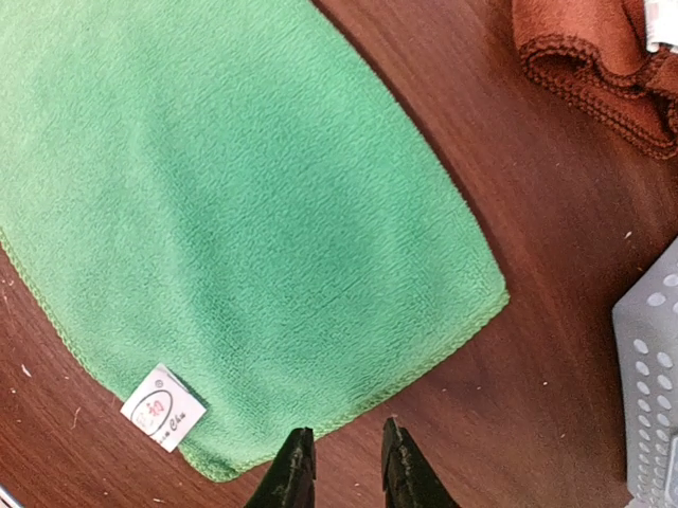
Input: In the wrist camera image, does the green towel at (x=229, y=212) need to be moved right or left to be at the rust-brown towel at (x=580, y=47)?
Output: right
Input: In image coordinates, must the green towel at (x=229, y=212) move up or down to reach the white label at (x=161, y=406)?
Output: down
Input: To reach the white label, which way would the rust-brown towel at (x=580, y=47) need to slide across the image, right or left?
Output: left
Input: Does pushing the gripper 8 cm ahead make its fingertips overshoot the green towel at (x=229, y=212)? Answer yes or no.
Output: yes
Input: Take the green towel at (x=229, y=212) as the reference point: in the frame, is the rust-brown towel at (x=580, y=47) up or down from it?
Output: up
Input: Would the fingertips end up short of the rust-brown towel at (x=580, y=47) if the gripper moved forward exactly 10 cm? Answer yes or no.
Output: no
